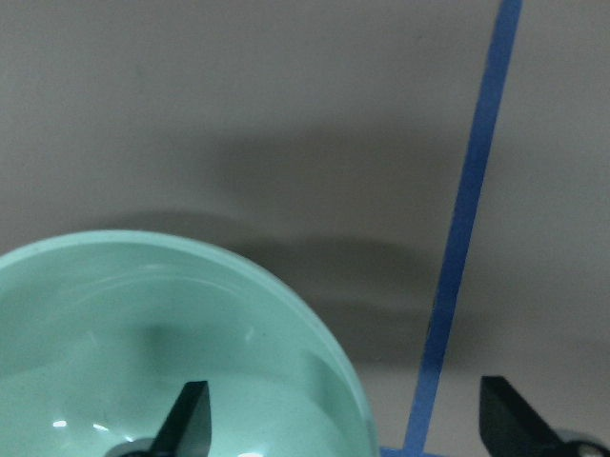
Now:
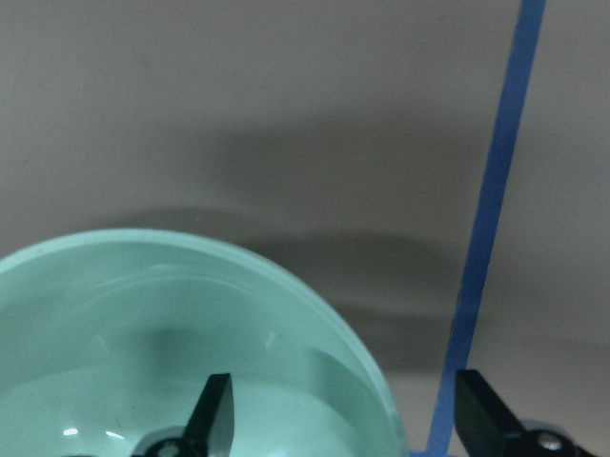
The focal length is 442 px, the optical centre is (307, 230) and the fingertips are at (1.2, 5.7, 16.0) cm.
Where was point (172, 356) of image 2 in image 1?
[160, 353]
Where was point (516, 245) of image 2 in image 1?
[489, 250]
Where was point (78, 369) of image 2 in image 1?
[69, 364]
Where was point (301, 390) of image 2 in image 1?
[284, 387]
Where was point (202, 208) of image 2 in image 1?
[192, 212]
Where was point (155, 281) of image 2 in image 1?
[146, 280]
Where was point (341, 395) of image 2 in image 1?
[322, 393]
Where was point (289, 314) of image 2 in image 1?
[272, 315]
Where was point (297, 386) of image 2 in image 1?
[281, 382]
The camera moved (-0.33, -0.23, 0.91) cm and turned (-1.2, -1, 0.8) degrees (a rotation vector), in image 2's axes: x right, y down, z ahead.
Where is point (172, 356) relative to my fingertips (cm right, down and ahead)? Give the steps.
In image 1: (160, 353)
Lens distortion: small
With the camera's turn undone = (160, 353) rotated by (1.2, 1, -0.8) degrees = (171, 344)
Disparity in y = 344 − 356 = -12 px
Pixels from centre = 344 − 230 = 114 px
Depth = (focal length × move down − pixels from centre × move ahead) ÷ disparity = (442 × (-0.23) − 114 × 0.91) ÷ (-12) = (-101.66 − 103.74) ÷ (-12) = -205.4 ÷ (-12) = 17.1 cm
Right of the camera = (x − centre x) × depth ÷ focal length = (172 − 307) × 17.1 ÷ 442 = -5.2 cm
Down from the camera = (y − centre y) × depth ÷ focal length = (356 − 230) × 17.1 ÷ 442 = 4.9 cm
From the fingertips = (right, down, depth) − fingertips = (-5.2, 4.9, 17.1) − (1.2, 5.7, 16.0) = (-6.4, -0.8, 1.1) cm
Between the fingers? no
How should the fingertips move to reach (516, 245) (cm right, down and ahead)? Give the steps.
In image 1: (489, 250)
Lens distortion: small
With the camera's turn undone = (489, 250) rotated by (1.2, 1, -0.8) degrees = (498, 238)
Disparity in x = 498 − 516 = -18 px
Pixels from centre = 498 − 307 = 191 px
Depth = (focal length × move right − pixels from centre × move ahead) ÷ disparity = (442 × (-0.33) − 191 × 0.91) ÷ (-18) = (-145.86 − 173.81) ÷ (-18) = -319.67 ÷ (-18) = 17.8 cm
Right of the camera = (x − centre x) × depth ÷ focal length = (516 − 307) × 17.8 ÷ 442 = 8.4 cm
Down from the camera = (y − centre y) × depth ÷ focal length = (245 − 230) × 17.8 ÷ 442 = 0.6 cm
From the fingertips = (right, down, depth) − fingertips = (8.4, 0.6, 17.8) − (1.2, 5.7, 16.0) = (7.2, -5.1, 1.8) cm
Between the fingers? no
